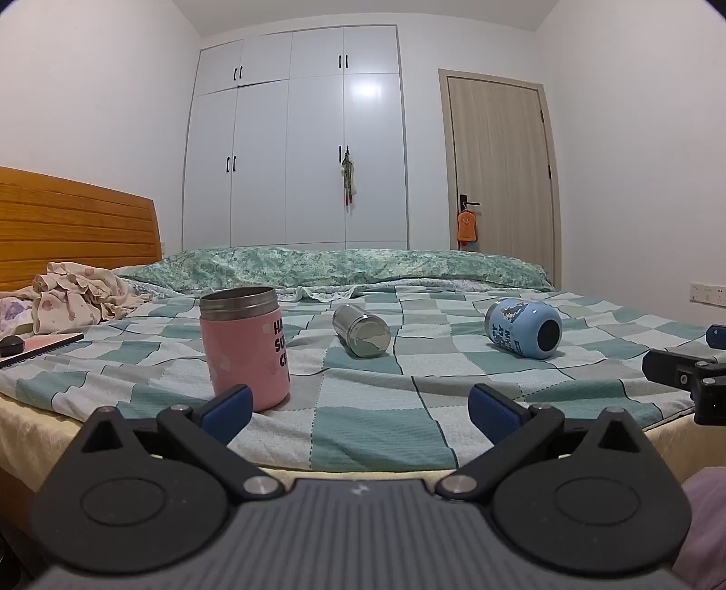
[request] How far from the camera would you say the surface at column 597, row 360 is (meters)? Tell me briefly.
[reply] Its depth is about 0.38 meters.
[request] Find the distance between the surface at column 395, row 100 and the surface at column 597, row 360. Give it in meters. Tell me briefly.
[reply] It comes to 2.42 meters.
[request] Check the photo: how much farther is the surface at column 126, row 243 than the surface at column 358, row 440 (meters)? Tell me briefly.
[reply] 1.32 meters.
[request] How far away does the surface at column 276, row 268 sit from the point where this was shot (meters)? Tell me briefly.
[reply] 1.28 meters from the camera.
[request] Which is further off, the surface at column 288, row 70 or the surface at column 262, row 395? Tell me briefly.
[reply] The surface at column 288, row 70 is the farther one.
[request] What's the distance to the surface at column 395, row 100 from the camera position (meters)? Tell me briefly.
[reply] I'd say 2.21 meters.
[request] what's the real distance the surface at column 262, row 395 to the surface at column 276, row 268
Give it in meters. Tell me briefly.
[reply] Roughly 1.04 meters.
